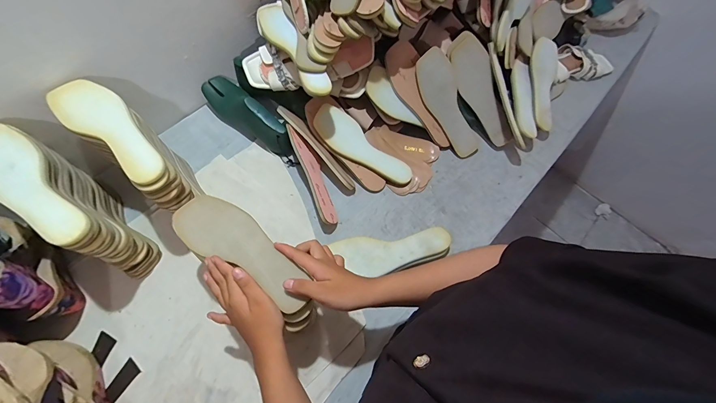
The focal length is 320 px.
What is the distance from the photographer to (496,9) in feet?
2.244

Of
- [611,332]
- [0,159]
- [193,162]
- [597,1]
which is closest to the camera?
[611,332]

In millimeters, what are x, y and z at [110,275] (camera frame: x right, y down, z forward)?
(-444, 132, 575)

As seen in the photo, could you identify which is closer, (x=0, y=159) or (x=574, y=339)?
(x=574, y=339)

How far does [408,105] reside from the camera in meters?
0.686

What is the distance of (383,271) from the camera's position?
0.583 metres

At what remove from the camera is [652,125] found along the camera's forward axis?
105.5 cm

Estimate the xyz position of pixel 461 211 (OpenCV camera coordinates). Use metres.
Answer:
(0.220, 0.021, 0.678)

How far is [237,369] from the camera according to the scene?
1.747 feet

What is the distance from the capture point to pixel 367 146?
2.239ft

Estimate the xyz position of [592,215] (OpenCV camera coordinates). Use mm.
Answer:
(1080, 64, 1471)

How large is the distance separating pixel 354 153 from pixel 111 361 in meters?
0.562

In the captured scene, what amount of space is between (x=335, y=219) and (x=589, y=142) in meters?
1.120

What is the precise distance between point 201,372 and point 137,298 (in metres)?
0.180

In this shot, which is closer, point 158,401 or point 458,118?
point 158,401

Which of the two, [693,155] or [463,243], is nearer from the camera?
[463,243]

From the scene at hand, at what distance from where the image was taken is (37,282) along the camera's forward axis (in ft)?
1.524

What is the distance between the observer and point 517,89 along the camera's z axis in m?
0.751

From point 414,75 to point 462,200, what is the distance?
0.284m

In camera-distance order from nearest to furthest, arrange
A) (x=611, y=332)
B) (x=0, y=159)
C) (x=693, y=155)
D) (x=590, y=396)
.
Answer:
(x=590, y=396)
(x=611, y=332)
(x=0, y=159)
(x=693, y=155)

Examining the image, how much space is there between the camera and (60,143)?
598mm

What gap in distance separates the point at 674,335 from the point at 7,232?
83.9cm

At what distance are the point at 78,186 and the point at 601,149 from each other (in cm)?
156.5
